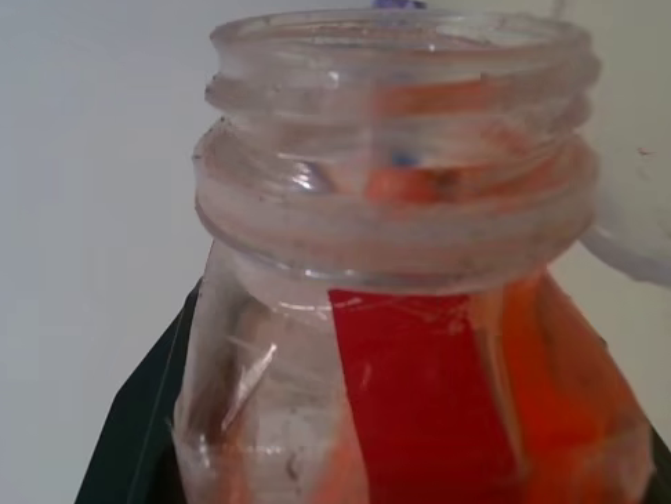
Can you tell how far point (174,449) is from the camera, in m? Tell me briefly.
Along the camera's viewing axis, point (174,449) is 0.064 m out.
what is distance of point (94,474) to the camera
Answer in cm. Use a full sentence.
Seen from the camera, point (94,474) lies at a depth of 6.2 cm.
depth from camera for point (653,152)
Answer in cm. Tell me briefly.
The camera sees point (653,152) at a depth of 28.0 cm.
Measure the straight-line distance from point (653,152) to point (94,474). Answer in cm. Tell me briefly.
The 3D distance between point (653,152) and point (94,474) comes to 29.8 cm.
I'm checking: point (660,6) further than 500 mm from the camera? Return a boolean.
False
